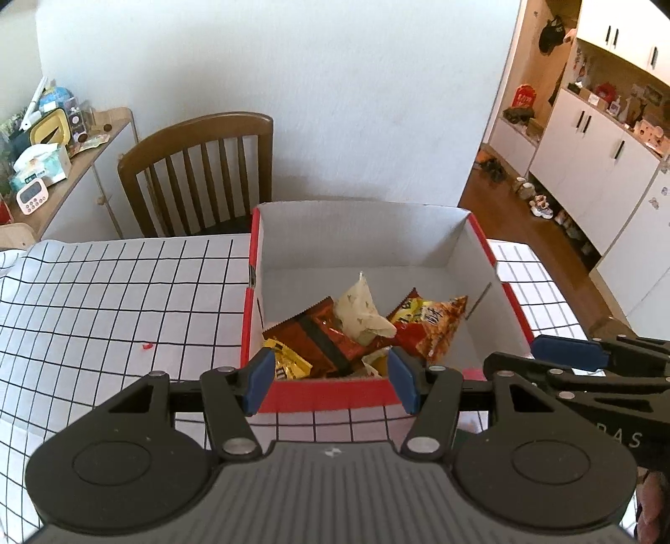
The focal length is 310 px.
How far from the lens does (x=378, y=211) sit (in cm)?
37.8

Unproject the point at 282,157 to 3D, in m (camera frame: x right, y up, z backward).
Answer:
(-0.175, 0.430, -1.040)

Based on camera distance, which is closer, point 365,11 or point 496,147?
point 365,11

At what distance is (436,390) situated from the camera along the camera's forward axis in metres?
0.08

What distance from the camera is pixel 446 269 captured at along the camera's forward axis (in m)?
0.46

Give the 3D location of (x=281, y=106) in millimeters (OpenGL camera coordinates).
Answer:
(-163, 556, -893)

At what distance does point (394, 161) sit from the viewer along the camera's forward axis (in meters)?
1.11

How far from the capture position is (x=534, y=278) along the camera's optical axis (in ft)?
1.55

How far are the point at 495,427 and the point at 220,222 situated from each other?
102.2cm

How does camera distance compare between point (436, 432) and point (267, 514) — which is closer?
point (267, 514)

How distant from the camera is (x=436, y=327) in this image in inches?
12.23

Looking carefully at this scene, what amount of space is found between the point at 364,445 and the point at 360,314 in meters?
0.28

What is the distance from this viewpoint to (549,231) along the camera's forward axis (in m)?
1.91

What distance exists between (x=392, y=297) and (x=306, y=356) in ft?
0.53

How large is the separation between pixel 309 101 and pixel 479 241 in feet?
2.59

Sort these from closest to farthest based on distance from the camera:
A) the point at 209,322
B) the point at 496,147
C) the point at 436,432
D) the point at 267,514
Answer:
the point at 267,514 < the point at 436,432 < the point at 209,322 < the point at 496,147

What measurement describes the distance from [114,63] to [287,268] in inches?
36.89

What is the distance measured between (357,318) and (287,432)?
14.3 cm

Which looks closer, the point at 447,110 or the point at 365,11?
the point at 365,11

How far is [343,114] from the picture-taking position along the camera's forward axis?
3.104ft

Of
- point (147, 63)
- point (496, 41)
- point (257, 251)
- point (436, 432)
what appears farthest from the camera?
point (496, 41)

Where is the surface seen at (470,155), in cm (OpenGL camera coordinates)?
(56.3, 50.2, -112.1)

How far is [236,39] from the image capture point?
2.263ft
